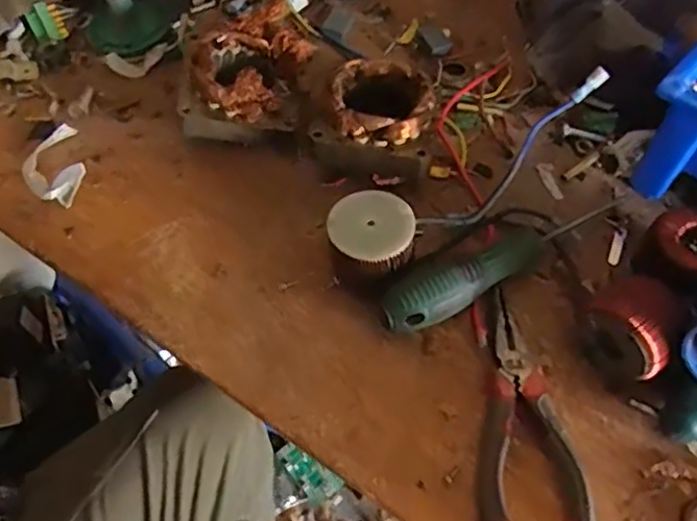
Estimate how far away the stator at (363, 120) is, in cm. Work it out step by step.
Edges: (309, 121), (429, 120)
Physical span ≈ 8.2 cm
Apparent span = sqrt((429 - 309)^2 + (121 - 120)^2) = 120 px
Focal length ≈ 630 px
Depth = focal length * physical span / apparent span = 630 * 8.2 / 120 = 43.0 cm
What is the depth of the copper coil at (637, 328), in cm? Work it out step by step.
Edges: (584, 319), (690, 319)
Physical span ≈ 6.0 cm
Apparent span = 690 - 584 = 106 px
Depth = focal length * physical span / apparent span = 630 * 6.0 / 106 = 35.7 cm
